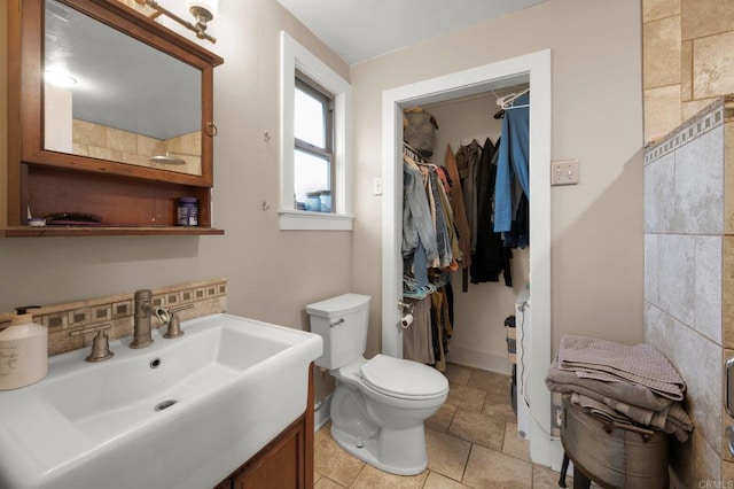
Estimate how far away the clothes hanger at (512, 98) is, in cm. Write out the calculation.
Opposite edges: (496, 100), (528, 93)
Physical span ≈ 19.7 cm
Span in pixels = sqrt((528 - 496)^2 + (100 - 93)^2) = 33 px
Focal length ≈ 300 px
Depth = focal length * physical span / span in pixels = 300 * 19.7 / 33 = 179.1 cm
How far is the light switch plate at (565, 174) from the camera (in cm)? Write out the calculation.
Opposite edges: (550, 172), (579, 172)
Physical span ≈ 13.2 cm
Span in pixels = 579 - 550 = 29 px
Depth = focal length * physical span / span in pixels = 300 * 13.2 / 29 = 136.6 cm
